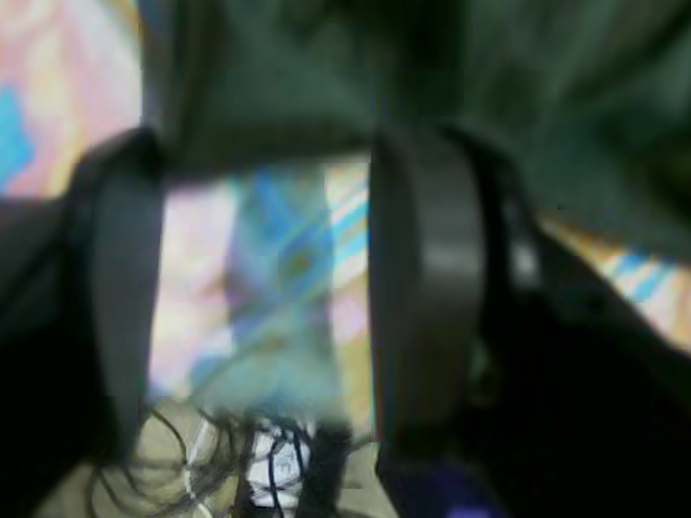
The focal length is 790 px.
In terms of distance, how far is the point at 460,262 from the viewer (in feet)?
0.289

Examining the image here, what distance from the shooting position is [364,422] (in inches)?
6.66

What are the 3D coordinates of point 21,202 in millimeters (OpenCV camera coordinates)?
(-61, -11, 144)

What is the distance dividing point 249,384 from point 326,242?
0.033m

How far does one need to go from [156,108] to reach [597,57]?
3.41 inches

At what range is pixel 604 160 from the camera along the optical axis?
0.160m

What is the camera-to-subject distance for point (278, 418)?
0.166 m

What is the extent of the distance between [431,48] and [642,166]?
0.049 m

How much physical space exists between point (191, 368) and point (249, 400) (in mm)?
14

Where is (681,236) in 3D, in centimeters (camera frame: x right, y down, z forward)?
(6.8, -0.5, 16.7)

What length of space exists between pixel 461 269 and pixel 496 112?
2.95 inches

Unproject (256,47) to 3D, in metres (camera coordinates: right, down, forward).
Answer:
(-0.017, -0.040, 0.148)

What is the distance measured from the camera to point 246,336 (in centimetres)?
16.1

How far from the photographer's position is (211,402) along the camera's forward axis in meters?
0.162

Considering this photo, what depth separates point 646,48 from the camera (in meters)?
0.158

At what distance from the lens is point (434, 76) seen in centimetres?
15.4

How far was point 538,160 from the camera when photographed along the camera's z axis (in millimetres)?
157
